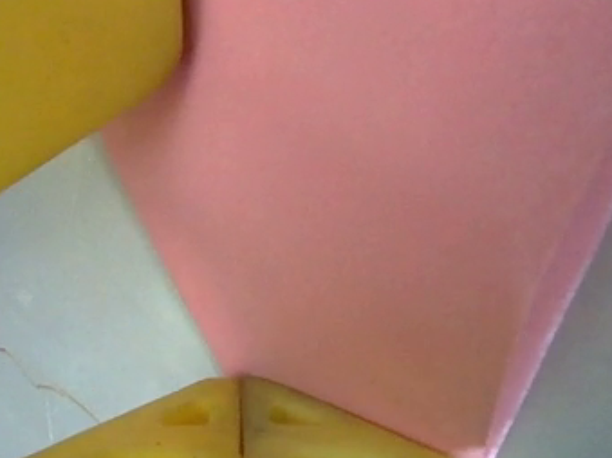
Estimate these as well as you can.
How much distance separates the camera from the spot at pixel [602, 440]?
67 millimetres.
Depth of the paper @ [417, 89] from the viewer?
63 millimetres.
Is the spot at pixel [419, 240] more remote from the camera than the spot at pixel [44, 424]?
No.
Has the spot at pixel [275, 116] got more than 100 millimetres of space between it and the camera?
No.
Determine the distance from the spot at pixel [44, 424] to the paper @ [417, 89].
114 millimetres.
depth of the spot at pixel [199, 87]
79 millimetres.
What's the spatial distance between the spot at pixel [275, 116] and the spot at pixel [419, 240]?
19 millimetres.
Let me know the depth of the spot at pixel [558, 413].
69 millimetres.
